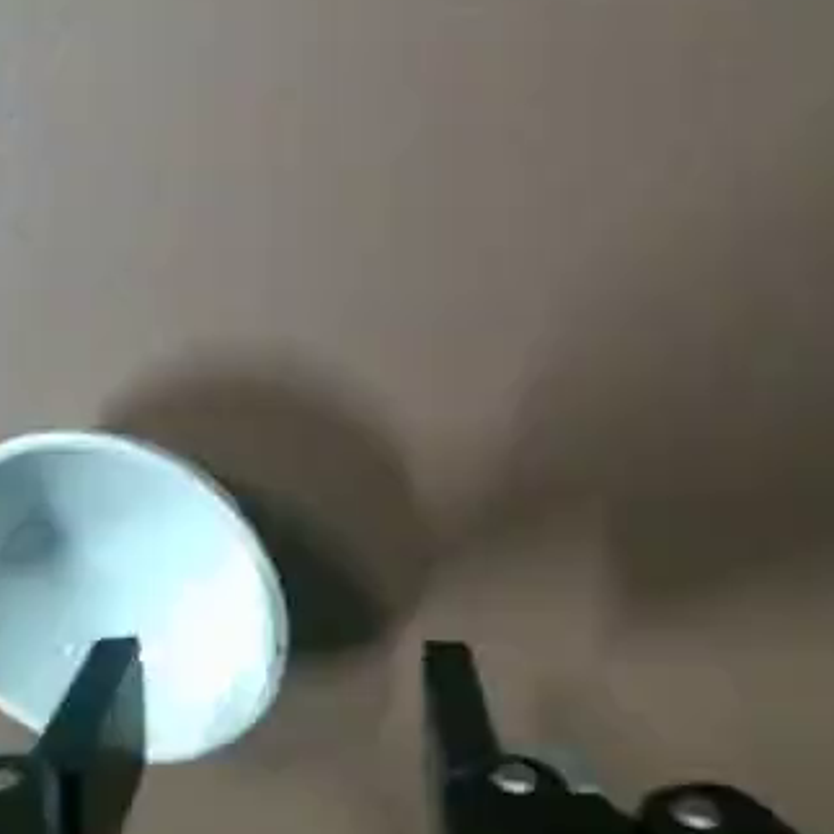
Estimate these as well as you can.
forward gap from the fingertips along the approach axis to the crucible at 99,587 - 30 mm
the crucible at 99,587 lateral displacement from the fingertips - 36 mm to the left
